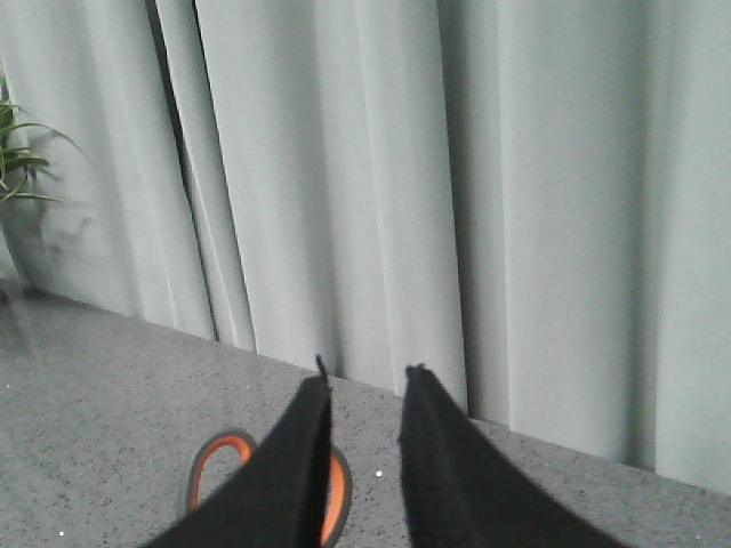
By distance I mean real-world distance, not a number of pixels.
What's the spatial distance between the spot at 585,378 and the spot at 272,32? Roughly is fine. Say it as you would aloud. Forty-one centimetres
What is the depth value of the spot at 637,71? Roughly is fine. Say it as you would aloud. Thirty-nine centimetres
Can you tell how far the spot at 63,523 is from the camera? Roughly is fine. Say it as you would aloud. Forty-two centimetres
